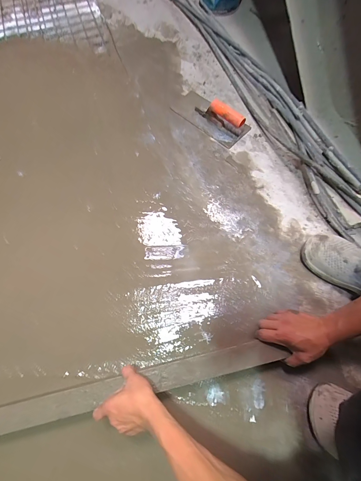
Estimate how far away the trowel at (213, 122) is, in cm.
73.6
